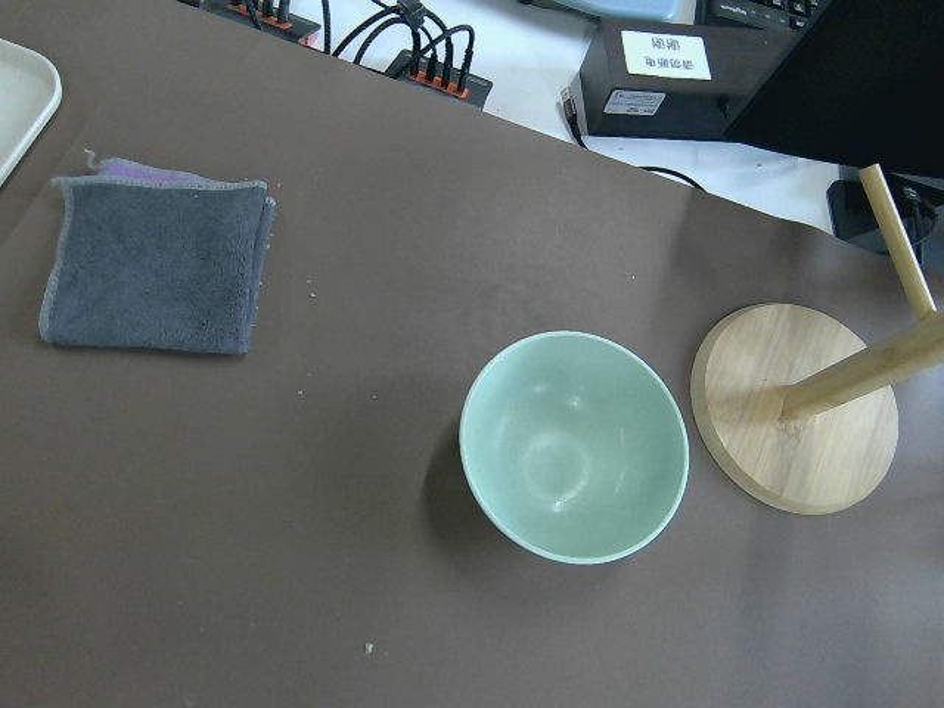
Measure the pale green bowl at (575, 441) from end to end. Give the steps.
Real size ≈ 13.2 cm
Opposite edges: (573, 332), (573, 562)
Apparent size = 562 - 332 = 230 px
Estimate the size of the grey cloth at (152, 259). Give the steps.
Real size ≈ 12.6 cm
Opposite edges: (56, 249), (260, 272)
Apparent size = sqrt((260 - 56)^2 + (272 - 249)^2) = 205 px
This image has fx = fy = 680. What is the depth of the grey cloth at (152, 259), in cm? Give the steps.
Depth = focal length * real size / apparent size = 680 * 12.6 / 205 = 41.8 cm
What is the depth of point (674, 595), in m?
0.423
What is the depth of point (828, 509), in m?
0.451
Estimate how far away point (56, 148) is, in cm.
46.2
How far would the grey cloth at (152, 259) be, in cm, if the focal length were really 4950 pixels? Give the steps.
Depth = focal length * real size / apparent size = 4950 * 12.6 / 205 = 304.2 cm
